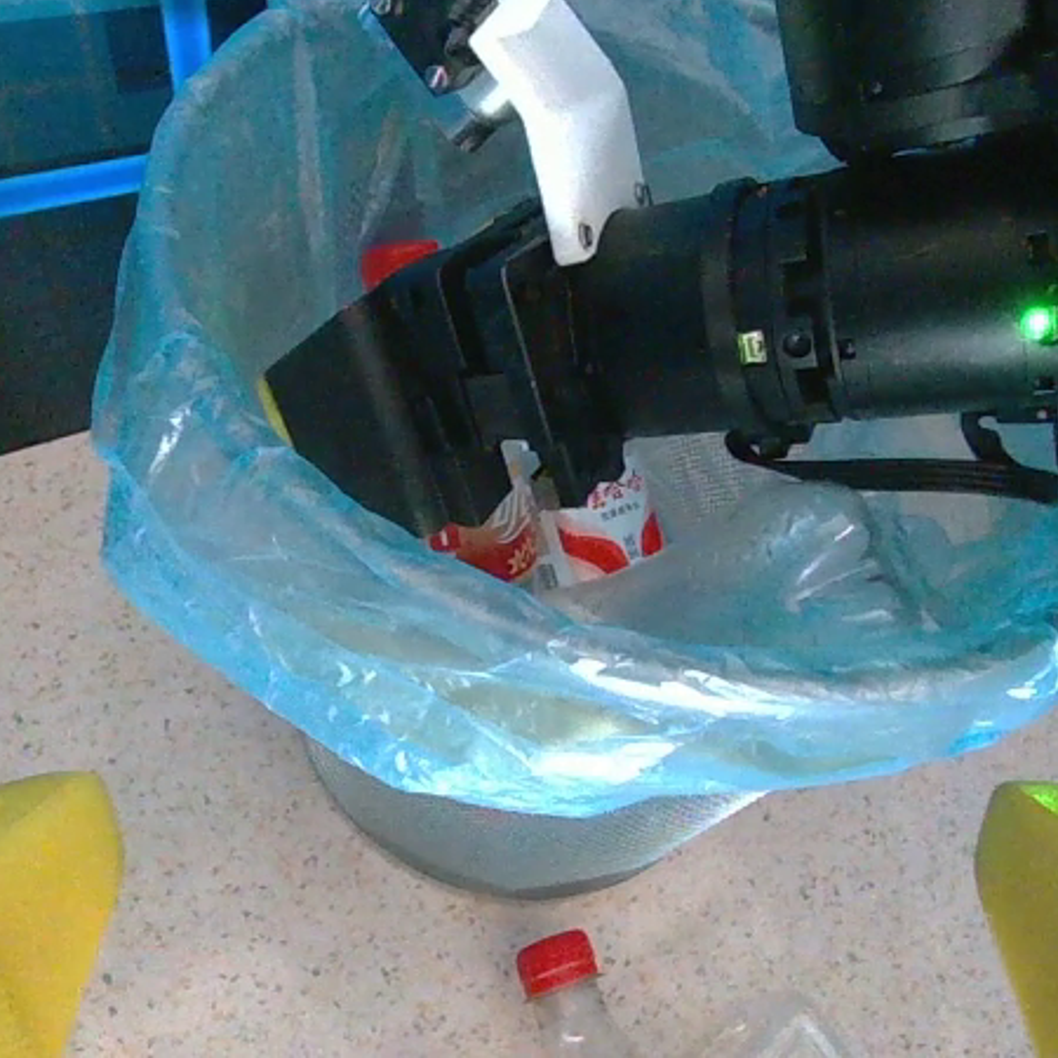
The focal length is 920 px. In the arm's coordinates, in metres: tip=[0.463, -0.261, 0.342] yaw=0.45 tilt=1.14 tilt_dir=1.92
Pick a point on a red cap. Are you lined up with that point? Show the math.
Red cap: pixel (560, 962)
Going straight down, the gripper lands: below the image
Error right in the image ≈ 0.063 m
Error up in the image ≈ 0.040 m
Image right, in the arm's axes = (cos(yaw), sin(yaw)) = (cos(0.45), sin(0.45)) = (0.900, 0.435)
Image up, in the arm's axes = (-sin(yaw), cos(yaw)) = (-0.435, 0.900)
Move = error right * image right + error up * image up = 0.063 * (0.900, 0.435) + 0.040 * (-0.435, 0.900) = (0.039, 0.063) m
New position = tip + move = (0.463, -0.261) + (0.039, 0.063) = (0.502, -0.198) m
Distance to move = sqrt(0.039^2 + 0.063^2) = 0.074 m
Lined up (within 0.02 m)? 0.074 >= 0.02, so no
